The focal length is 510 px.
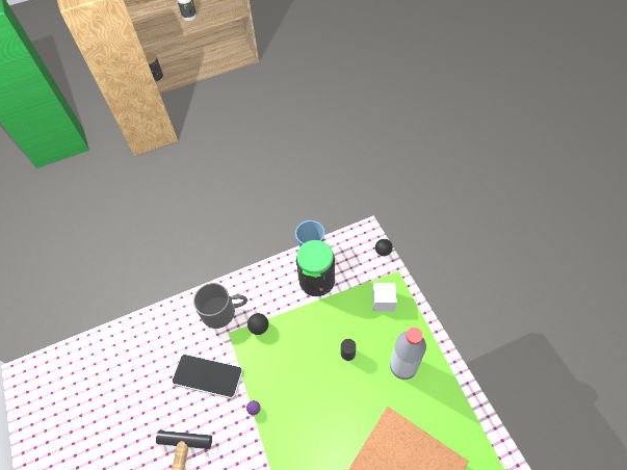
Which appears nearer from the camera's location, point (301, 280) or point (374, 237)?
point (301, 280)

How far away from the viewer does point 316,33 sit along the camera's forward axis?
2687mm

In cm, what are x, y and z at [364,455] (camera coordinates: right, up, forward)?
(9.8, -42.6, 99.3)

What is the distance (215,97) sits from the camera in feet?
8.113

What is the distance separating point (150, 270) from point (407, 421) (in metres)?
1.285

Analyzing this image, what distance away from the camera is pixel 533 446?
160.5cm

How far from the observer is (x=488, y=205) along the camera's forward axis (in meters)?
2.081

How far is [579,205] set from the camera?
2063 mm

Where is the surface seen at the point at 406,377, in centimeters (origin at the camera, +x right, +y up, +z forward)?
(19.6, -30.3, 109.4)

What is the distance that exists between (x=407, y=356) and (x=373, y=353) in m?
0.158

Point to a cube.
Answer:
(384, 296)

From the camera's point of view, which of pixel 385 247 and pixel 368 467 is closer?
pixel 368 467

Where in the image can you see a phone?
[207,375]

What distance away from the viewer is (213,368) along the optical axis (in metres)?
1.126

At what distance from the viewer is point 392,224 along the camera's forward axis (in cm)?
205.3

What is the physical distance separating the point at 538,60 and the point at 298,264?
1.992 m

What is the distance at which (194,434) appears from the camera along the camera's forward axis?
3.425 feet

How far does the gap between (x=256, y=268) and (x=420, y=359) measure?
461mm

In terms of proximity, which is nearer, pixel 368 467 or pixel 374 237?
pixel 368 467
